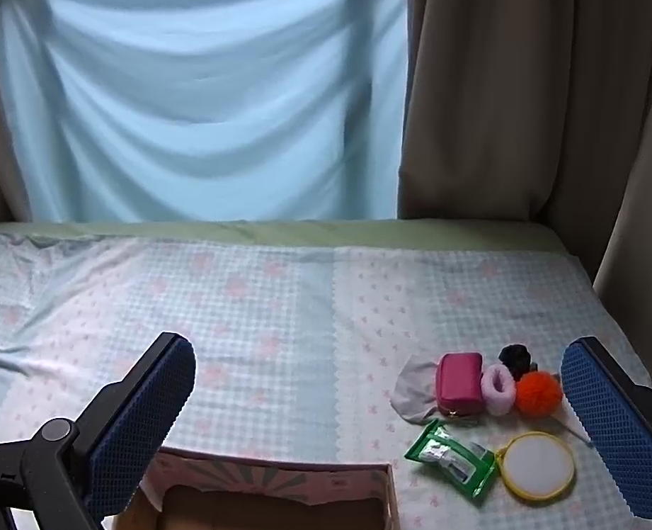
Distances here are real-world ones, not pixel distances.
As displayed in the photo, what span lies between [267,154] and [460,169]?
529 millimetres

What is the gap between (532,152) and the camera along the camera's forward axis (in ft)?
2.853

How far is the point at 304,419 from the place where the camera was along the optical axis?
2.066 feet

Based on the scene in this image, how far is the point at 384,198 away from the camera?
122.1cm

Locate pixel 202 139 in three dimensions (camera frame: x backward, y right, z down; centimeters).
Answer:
(-114.5, -34.9, -33.7)

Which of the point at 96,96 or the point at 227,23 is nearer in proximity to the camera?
the point at 227,23

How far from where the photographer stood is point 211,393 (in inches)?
26.21

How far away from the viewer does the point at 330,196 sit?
49.36 inches

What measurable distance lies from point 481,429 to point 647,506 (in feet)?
1.920

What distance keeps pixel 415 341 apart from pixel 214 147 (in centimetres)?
77.6

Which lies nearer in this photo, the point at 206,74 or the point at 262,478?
the point at 262,478

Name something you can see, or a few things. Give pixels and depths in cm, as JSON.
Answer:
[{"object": "orange pom-pom", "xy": [538, 394], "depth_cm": 56.1}, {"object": "pink scrunchie", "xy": [498, 388], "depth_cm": 60.4}, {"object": "green wipes pack", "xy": [453, 461], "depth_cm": 52.0}, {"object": "black scrunchie", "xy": [517, 360], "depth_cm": 63.3}, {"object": "blue cloth", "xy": [197, 93], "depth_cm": 106.6}, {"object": "white cloth", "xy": [413, 387], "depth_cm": 65.9}]

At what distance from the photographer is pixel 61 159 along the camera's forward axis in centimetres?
119.2

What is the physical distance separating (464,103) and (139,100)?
0.861 m

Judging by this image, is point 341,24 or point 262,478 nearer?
point 262,478

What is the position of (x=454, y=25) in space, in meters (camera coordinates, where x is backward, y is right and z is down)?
(-0.741, 0.247, -0.472)

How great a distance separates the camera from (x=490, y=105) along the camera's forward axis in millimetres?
831

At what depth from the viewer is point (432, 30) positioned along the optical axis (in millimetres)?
757
